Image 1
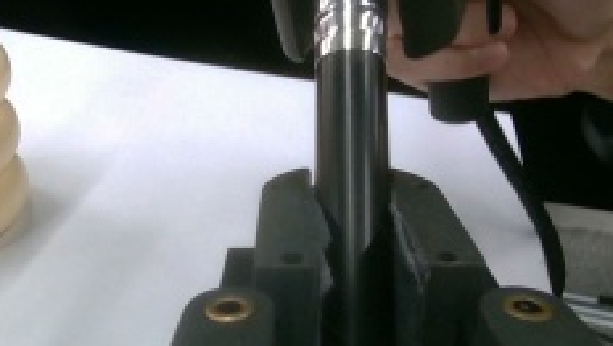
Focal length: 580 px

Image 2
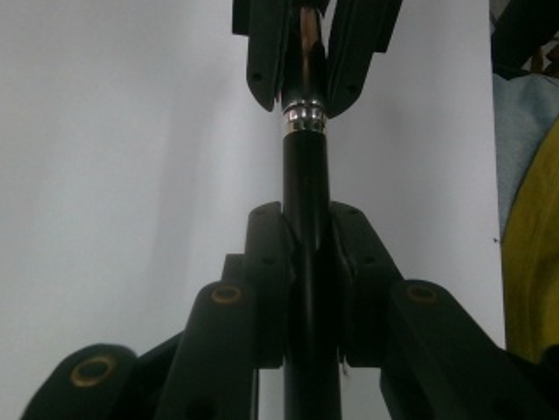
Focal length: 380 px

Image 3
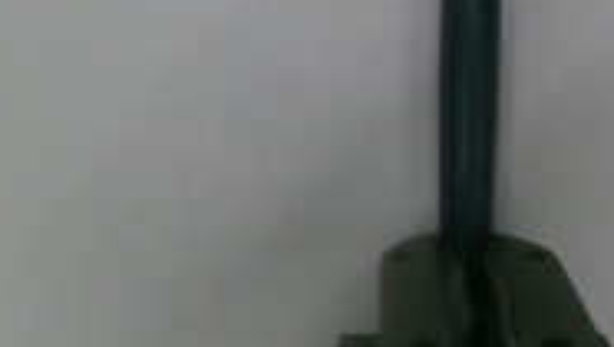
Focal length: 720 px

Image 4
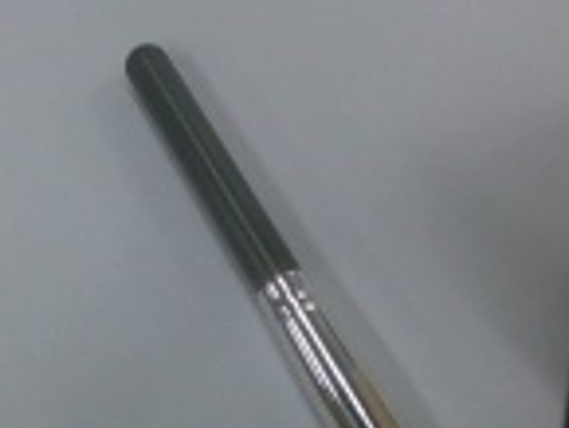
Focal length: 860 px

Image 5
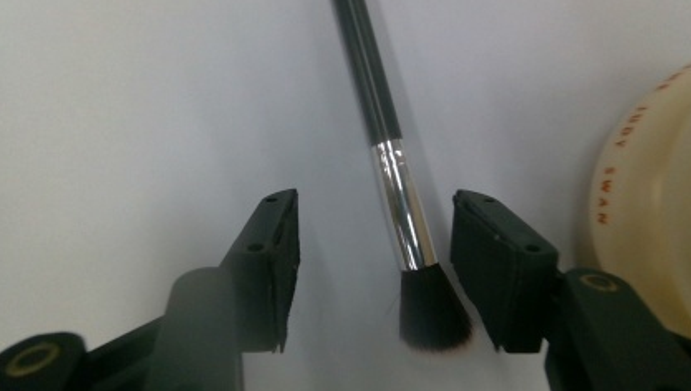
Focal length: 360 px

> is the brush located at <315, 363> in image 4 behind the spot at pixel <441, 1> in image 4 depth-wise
No.
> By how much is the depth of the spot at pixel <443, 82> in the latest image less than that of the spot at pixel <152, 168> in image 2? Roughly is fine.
2 cm.
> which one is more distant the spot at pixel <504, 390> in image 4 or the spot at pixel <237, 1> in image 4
The spot at pixel <237, 1> in image 4.
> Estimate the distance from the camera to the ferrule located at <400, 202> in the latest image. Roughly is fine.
Around 13 cm.
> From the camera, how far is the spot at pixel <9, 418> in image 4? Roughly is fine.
Around 20 cm.
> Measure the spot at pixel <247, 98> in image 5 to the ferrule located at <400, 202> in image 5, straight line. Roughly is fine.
Around 7 cm.
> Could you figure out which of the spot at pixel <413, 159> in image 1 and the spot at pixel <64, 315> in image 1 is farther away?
The spot at pixel <413, 159> in image 1.
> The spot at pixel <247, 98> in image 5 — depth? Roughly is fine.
Around 15 cm.
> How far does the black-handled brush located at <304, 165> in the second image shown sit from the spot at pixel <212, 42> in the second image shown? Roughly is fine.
Around 12 cm.
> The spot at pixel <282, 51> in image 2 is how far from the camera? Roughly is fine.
Around 10 cm.
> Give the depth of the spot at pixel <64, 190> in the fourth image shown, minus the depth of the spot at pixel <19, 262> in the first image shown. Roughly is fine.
-6 cm.
